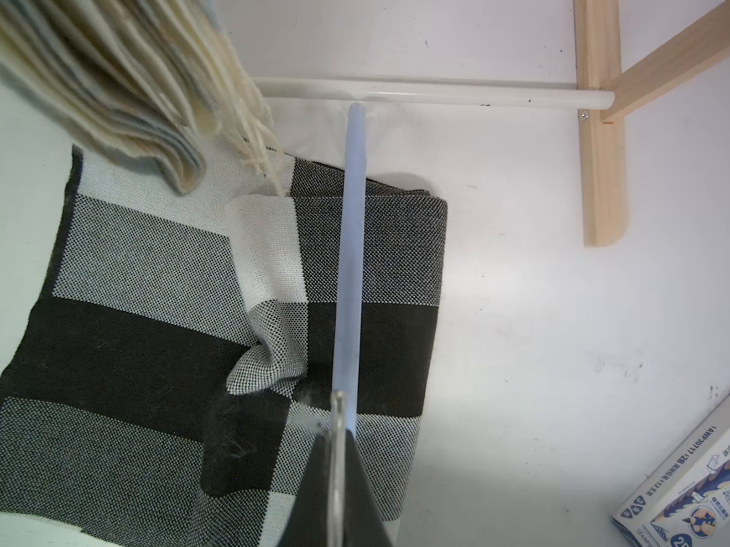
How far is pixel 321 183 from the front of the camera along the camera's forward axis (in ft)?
0.801

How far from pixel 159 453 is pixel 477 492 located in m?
0.247

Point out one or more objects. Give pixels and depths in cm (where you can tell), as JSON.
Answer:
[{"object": "pale blue hanger", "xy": [348, 237]}, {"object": "scarf", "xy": [141, 332], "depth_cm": 21.8}]

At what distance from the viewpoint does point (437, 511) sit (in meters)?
0.249

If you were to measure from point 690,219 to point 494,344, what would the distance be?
20.5 centimetres

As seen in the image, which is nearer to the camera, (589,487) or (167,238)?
(167,238)

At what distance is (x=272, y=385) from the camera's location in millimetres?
213

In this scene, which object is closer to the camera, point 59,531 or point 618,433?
point 59,531

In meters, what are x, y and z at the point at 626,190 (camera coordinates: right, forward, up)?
(0.224, 0.288, 0.068)

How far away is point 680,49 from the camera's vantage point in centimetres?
21.7

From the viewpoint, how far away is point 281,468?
211 millimetres

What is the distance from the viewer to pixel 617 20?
0.927 feet

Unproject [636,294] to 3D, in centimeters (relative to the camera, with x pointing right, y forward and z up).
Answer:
(22.8, 28.3, -1.6)

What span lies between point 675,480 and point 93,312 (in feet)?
1.539

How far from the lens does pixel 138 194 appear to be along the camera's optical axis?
220 mm

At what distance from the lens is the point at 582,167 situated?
28.0 centimetres

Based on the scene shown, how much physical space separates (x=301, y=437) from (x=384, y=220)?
15.9cm
